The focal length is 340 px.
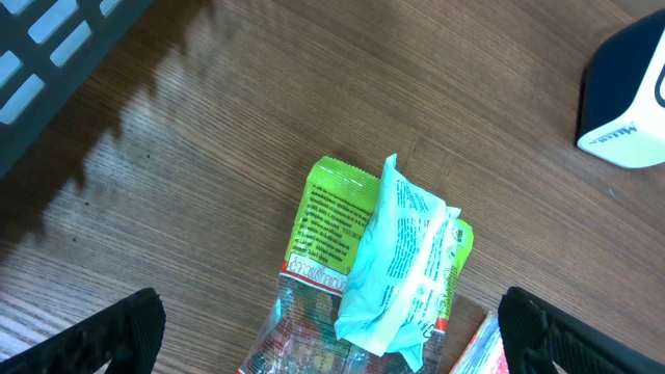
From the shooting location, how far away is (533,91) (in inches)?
12.88

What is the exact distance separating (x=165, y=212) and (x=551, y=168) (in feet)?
1.084

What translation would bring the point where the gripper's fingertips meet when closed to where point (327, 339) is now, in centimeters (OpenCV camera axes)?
(-0.3, 5.7, 10.8)

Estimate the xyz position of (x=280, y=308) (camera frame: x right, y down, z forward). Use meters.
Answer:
(-0.034, 0.076, 0.214)

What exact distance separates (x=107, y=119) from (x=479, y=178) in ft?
0.936

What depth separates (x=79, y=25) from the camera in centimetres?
16.7

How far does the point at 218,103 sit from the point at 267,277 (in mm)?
127

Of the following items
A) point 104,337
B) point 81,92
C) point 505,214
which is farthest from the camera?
point 505,214

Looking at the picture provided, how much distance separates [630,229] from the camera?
0.330 m

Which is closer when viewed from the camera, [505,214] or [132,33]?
[132,33]

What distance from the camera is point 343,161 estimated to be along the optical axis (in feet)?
0.849

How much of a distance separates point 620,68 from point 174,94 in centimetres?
37.6

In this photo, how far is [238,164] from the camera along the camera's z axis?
0.236 metres

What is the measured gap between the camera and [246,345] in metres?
0.217

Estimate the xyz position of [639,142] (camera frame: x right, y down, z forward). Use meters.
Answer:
(0.272, -0.041, 0.297)

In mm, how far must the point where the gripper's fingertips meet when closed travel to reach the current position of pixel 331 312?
122

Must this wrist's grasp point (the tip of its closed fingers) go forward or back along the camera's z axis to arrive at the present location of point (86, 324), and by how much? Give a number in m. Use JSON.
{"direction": "back", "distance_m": 0.024}

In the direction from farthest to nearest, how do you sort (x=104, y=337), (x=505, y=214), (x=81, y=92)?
(x=505, y=214)
(x=81, y=92)
(x=104, y=337)

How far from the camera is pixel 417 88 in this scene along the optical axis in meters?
0.290

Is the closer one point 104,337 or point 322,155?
point 104,337

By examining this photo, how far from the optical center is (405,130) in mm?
279

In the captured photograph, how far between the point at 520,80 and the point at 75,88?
0.365 m

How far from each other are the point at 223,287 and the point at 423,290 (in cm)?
12.6

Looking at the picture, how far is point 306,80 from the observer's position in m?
0.262

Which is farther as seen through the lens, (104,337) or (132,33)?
(132,33)

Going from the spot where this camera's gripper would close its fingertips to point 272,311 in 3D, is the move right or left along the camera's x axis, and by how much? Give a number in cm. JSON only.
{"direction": "left", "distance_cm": 3.9}

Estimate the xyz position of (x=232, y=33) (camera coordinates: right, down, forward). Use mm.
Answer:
(-77, -116, 252)
